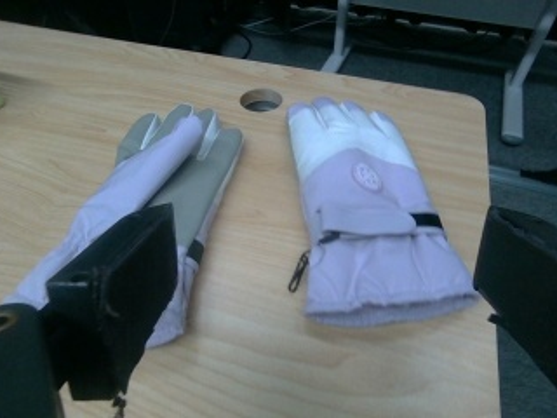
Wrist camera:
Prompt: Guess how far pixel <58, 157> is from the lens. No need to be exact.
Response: That's 38 cm.

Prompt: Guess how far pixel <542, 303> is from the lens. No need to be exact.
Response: That's 7 cm.

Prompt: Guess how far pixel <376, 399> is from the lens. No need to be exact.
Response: That's 23 cm.

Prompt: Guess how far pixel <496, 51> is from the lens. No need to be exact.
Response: That's 184 cm.

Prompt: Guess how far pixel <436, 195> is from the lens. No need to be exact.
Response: That's 34 cm.

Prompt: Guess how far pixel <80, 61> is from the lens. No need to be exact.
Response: That's 51 cm.

